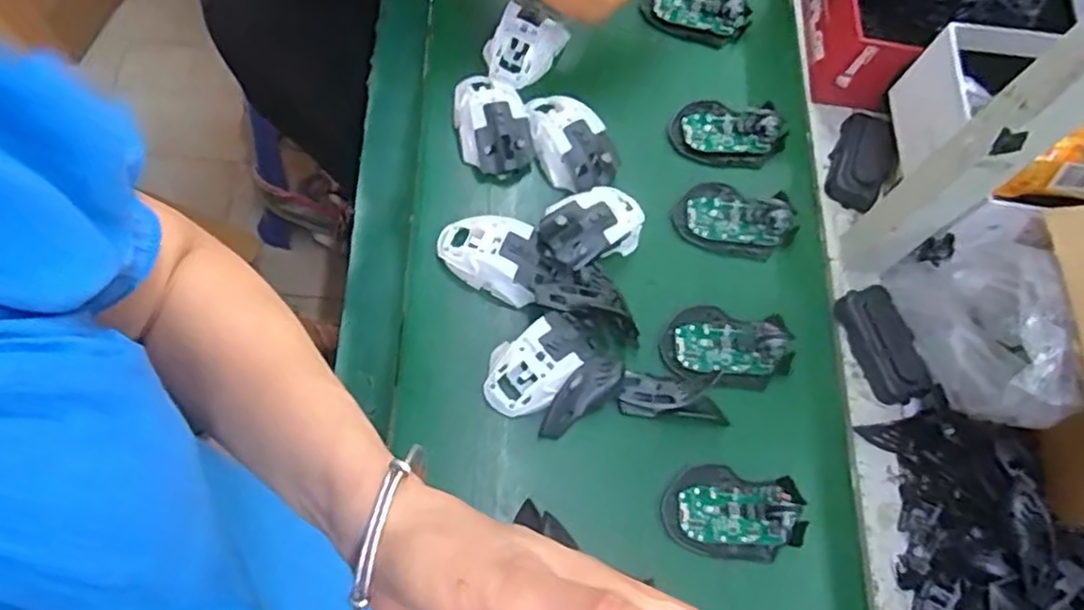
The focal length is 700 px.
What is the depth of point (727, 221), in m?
0.67
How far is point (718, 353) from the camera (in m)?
0.63
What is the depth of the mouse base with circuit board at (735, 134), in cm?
71.5
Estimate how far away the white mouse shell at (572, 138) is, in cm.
69.0
